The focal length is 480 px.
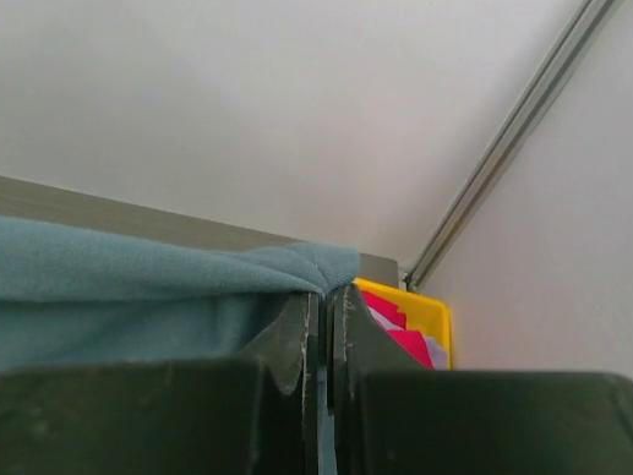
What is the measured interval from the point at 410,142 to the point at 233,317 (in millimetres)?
619

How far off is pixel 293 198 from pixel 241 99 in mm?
203

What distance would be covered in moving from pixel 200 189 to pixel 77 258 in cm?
70.4

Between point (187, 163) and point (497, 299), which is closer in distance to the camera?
point (497, 299)

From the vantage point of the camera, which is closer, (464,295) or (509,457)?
(509,457)

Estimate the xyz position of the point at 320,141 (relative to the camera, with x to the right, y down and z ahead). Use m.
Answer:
(0.006, -0.146, 0.730)

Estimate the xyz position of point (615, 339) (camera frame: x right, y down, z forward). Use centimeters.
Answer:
(27.3, 9.3, 42.2)

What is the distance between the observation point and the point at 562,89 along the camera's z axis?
586mm

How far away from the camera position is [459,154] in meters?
0.725

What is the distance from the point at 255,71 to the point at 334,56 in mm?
111

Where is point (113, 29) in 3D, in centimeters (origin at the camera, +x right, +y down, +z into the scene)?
(-26.1, -26.7, 62.3)

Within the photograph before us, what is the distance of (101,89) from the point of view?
2.274ft

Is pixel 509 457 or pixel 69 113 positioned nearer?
pixel 509 457

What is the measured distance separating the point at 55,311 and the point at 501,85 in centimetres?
62.7

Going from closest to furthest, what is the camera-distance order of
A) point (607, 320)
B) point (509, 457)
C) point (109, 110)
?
point (509, 457) < point (607, 320) < point (109, 110)

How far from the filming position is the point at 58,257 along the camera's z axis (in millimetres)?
139

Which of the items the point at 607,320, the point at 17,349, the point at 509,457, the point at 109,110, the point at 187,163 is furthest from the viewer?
the point at 187,163

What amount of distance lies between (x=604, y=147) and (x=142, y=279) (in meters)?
0.512

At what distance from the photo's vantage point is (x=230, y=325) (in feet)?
0.478

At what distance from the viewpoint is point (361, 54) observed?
2.027ft

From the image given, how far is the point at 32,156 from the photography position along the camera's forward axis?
79.7 centimetres

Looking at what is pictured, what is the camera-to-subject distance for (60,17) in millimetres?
617

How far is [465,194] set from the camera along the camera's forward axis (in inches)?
30.17
